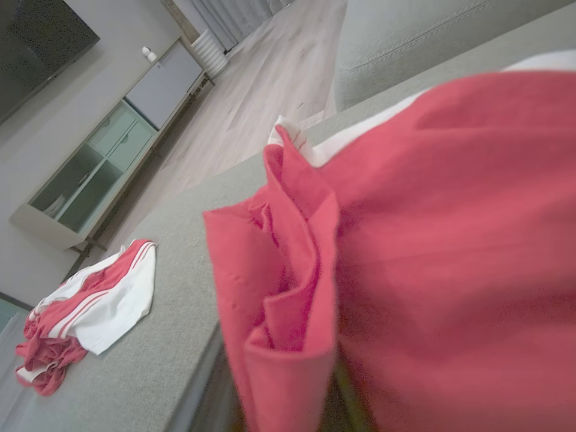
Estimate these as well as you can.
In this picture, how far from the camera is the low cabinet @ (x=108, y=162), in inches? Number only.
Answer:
76.0
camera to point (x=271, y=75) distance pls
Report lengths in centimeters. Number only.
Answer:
194.7
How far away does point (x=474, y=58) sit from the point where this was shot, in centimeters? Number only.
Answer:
23.4
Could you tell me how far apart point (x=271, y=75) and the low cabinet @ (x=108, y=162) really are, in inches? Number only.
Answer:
47.7
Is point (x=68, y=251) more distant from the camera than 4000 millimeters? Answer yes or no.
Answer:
No
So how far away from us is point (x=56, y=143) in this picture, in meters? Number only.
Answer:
1.997
